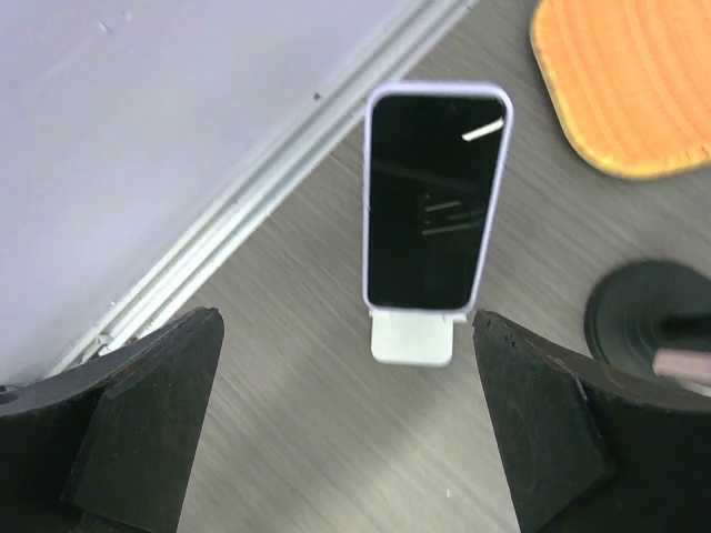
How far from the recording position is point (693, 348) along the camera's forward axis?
32.7cm

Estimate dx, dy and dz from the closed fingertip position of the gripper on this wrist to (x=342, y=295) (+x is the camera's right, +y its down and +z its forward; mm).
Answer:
(-8, 5, 224)

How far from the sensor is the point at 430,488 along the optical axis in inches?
13.30

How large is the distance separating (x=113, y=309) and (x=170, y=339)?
36.5cm

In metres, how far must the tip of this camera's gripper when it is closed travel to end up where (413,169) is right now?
0.121

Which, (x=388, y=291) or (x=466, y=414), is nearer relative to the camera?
(x=388, y=291)

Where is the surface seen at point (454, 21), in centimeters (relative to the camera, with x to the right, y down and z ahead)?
(9.5, -23.8, 41.6)

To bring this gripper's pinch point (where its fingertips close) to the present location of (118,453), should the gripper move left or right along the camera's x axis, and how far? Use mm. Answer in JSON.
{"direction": "left", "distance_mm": 43}

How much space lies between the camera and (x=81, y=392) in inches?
3.05

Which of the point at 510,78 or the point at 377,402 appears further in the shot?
the point at 510,78

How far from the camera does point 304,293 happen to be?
0.376 meters

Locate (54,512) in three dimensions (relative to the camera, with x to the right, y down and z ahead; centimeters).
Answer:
(-4.9, 3.9, 6.9)

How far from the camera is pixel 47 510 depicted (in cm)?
6.8

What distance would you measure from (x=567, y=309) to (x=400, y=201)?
0.641 feet

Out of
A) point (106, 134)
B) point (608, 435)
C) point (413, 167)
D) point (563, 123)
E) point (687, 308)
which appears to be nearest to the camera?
point (608, 435)

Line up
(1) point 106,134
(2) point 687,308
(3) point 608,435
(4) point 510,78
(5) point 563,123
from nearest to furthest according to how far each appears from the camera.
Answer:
(3) point 608,435, (1) point 106,134, (2) point 687,308, (5) point 563,123, (4) point 510,78

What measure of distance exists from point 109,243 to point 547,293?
14.56 inches

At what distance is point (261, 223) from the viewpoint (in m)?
0.391

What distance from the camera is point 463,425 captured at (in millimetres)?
345

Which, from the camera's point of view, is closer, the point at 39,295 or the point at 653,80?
the point at 39,295

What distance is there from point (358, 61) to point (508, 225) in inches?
9.43

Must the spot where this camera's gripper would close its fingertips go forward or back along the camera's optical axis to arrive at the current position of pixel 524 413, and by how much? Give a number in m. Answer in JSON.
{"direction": "back", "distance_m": 0.042}

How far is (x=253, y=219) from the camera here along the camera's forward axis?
0.401 meters

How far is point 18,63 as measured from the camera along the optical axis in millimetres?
219

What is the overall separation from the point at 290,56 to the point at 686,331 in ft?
1.264

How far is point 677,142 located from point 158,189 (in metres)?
0.438

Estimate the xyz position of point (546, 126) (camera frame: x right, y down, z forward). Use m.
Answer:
(0.170, -0.128, 0.389)
